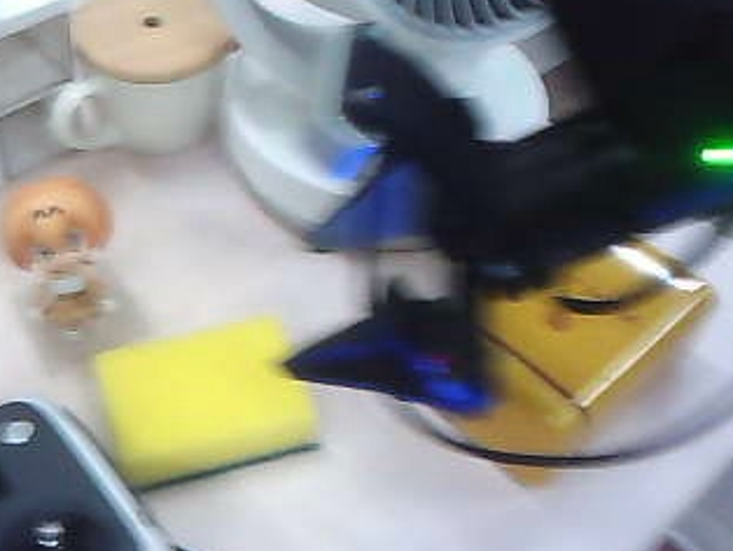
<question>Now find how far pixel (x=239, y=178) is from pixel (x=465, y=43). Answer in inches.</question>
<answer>about 8.0 in</answer>
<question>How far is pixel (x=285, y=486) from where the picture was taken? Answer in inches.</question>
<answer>about 21.3 in</answer>
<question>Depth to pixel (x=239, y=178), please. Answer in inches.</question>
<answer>about 26.8 in</answer>
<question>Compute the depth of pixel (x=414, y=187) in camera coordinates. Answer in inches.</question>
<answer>about 18.4 in</answer>
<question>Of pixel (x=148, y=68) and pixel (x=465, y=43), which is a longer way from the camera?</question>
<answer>pixel (x=148, y=68)</answer>
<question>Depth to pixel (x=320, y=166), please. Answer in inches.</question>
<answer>about 24.5 in</answer>
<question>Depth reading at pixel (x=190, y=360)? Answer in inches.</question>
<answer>about 21.5 in</answer>
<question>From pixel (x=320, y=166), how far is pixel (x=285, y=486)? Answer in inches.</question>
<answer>about 7.5 in</answer>
